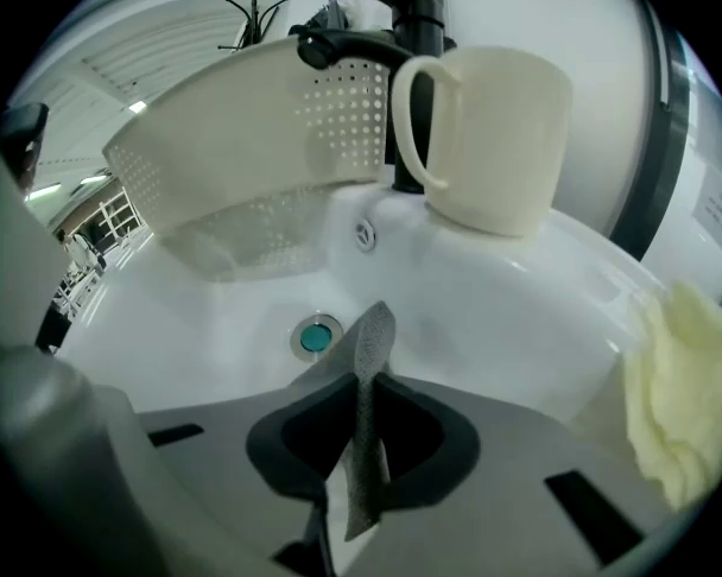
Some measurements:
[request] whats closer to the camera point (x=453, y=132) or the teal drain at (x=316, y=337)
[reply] point (x=453, y=132)
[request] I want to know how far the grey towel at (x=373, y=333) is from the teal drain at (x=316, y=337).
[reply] around 9.5 cm
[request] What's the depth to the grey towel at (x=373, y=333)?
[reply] around 12.2 cm
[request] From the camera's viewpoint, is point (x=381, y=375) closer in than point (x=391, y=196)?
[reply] yes
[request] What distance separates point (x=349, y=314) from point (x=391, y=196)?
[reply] around 13.5 cm
